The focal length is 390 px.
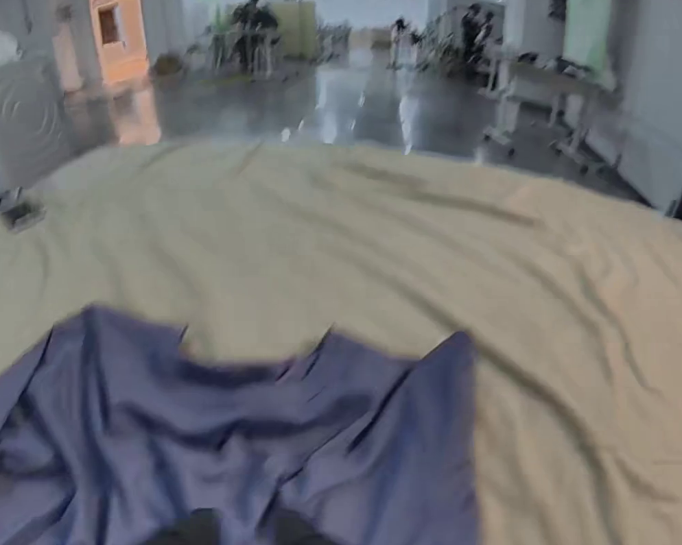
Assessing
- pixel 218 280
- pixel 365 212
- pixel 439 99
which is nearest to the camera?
pixel 218 280

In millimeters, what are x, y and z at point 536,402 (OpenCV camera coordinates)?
(183, 107, 318)

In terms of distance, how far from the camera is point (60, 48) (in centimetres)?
503.7

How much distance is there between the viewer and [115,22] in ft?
17.90

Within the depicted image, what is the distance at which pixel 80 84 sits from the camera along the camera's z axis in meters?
5.74

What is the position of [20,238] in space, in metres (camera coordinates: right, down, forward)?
(-0.518, -0.081, 0.495)

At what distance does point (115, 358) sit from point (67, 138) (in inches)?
100.55

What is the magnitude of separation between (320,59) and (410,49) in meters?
1.47

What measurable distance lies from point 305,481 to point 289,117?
3265 mm

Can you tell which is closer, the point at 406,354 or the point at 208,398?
the point at 208,398

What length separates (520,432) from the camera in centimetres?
29.0

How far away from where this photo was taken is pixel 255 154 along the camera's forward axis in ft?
2.54

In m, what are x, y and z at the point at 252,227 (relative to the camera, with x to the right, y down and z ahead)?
(-0.117, -0.062, 0.514)

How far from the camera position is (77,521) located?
7.15 inches

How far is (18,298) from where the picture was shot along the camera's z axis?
1.221 feet

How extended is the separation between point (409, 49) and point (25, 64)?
18.561ft

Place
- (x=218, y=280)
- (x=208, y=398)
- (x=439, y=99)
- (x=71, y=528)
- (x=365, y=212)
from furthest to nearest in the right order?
(x=439, y=99), (x=365, y=212), (x=218, y=280), (x=208, y=398), (x=71, y=528)

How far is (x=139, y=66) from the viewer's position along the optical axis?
19.481 feet

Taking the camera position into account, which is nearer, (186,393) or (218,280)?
(186,393)

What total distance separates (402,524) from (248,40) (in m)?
6.24

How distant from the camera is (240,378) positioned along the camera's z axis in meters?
0.30

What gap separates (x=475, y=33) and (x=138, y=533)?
7.25 metres
